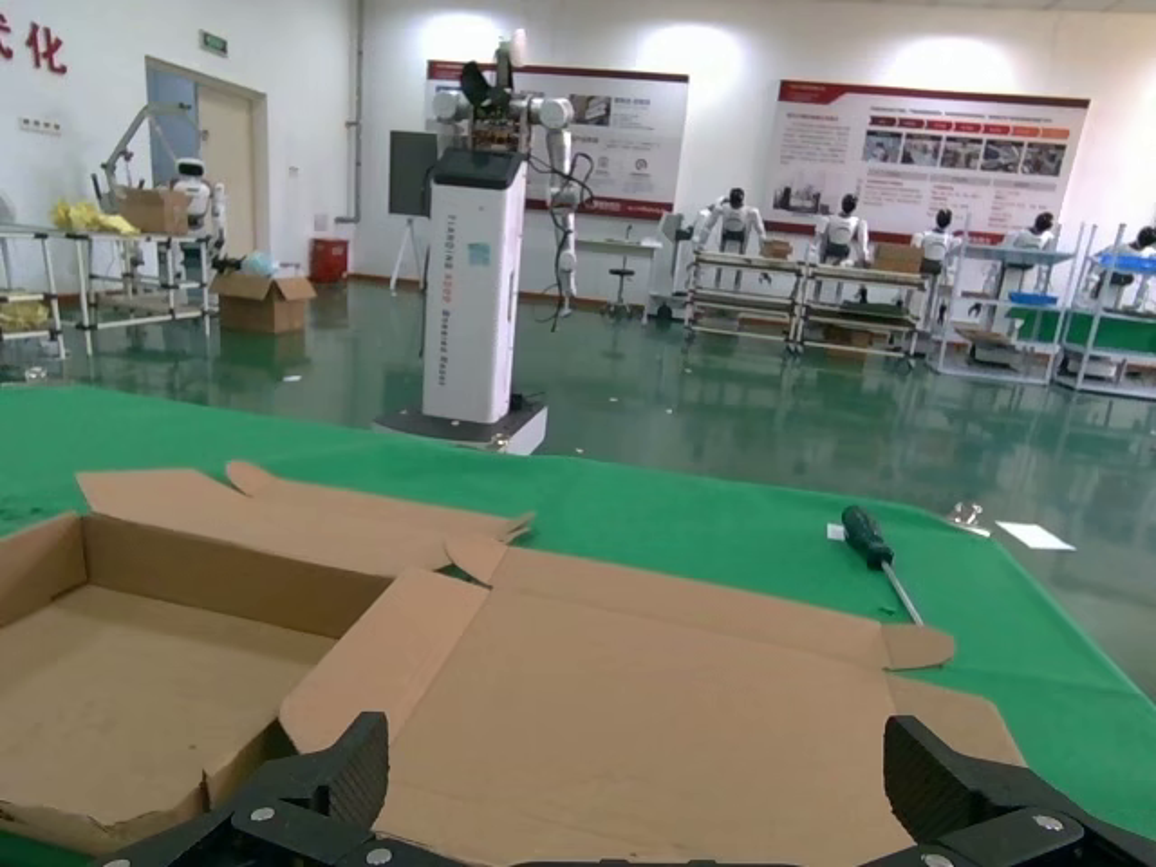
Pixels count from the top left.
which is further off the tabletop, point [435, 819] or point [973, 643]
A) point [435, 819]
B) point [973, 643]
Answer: A
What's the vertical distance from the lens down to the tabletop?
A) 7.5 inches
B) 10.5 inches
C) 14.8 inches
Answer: B
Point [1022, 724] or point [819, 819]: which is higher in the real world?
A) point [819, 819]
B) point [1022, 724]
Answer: A
